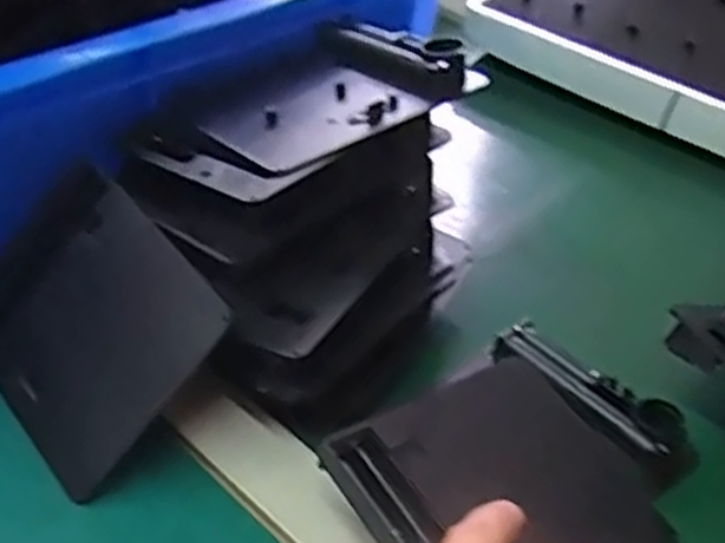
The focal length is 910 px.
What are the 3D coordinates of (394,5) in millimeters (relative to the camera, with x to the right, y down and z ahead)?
(19, -164, 590)

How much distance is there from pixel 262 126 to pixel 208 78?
0.219ft

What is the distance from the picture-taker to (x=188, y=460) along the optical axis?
402 mm

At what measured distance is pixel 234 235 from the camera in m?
0.403

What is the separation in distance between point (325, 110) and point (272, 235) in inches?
3.61

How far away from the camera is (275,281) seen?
41.1 cm

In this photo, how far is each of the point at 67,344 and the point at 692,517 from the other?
0.970ft

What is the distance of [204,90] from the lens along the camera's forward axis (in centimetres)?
50.6

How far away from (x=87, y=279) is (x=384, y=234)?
143 mm

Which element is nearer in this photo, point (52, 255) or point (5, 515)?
point (5, 515)

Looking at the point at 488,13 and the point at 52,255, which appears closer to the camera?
the point at 52,255

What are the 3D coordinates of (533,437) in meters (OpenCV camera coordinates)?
(0.077, 0.076, 0.416)

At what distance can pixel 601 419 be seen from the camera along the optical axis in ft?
1.429

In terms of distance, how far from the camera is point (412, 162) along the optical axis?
0.460m

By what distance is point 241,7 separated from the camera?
497 millimetres

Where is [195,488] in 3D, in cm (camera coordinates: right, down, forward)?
(-7.4, 9.6, 39.5)

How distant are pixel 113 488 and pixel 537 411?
0.644 feet

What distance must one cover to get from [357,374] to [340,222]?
7.2 centimetres

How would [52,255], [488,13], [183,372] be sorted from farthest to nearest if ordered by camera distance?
1. [488,13]
2. [52,255]
3. [183,372]

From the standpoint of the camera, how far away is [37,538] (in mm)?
376

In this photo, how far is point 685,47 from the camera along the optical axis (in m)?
0.659

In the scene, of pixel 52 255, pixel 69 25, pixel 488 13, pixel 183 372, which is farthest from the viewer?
pixel 488 13

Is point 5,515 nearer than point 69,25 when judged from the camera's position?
Yes
